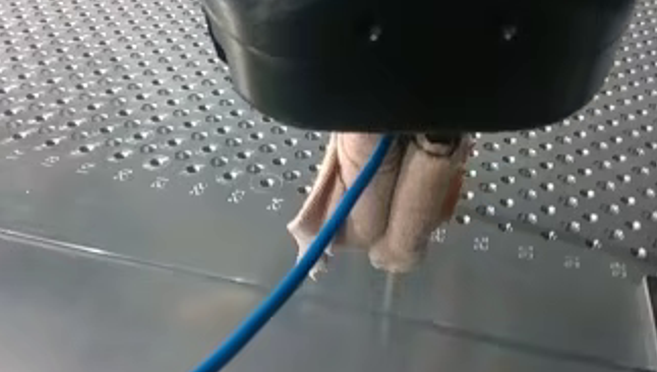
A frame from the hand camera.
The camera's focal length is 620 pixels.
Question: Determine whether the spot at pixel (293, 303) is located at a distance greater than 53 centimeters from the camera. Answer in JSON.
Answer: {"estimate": false}

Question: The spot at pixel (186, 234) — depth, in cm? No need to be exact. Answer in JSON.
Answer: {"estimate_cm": 28}

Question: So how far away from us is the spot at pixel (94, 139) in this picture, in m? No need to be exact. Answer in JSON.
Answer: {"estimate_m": 0.34}

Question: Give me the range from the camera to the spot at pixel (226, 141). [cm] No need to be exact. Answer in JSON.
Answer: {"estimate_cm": 34}

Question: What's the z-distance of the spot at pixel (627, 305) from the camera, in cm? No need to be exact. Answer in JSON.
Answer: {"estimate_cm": 25}

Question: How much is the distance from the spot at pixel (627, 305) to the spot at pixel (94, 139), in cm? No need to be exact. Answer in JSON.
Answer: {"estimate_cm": 28}

